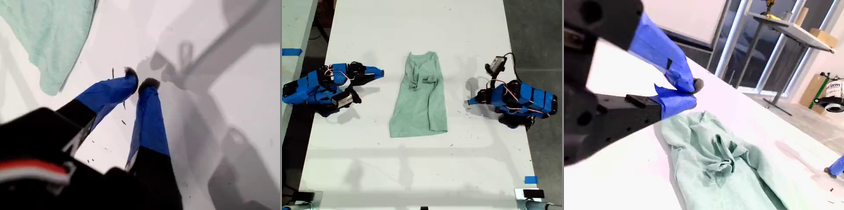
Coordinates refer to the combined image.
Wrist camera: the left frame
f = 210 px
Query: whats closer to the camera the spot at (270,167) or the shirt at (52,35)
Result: The spot at (270,167).
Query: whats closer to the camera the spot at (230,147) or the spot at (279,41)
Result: The spot at (279,41).
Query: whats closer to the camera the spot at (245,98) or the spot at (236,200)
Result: The spot at (245,98).
